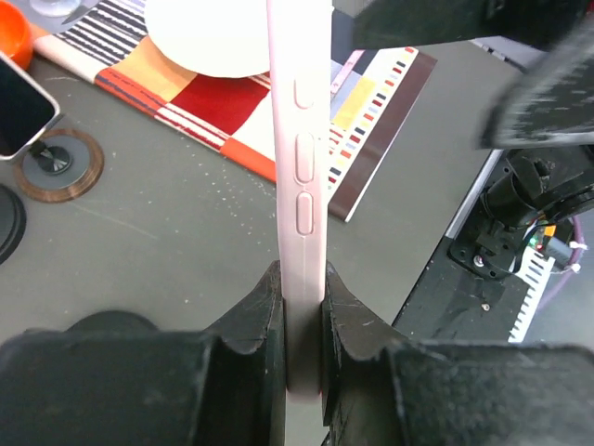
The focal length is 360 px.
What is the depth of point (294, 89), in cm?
6.9
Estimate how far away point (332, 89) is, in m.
0.485
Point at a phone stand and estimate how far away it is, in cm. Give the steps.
Location: (60, 167)
Endpoints: (31, 197), (90, 137)
Size in pixels = sqrt((90 - 31)^2 + (197 - 137)^2) = 84 px
True size: about 9.2 cm
Depth = focal length * true size / size in pixels = 360 * 9.2 / 84 = 39.4 cm
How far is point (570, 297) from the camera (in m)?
0.422
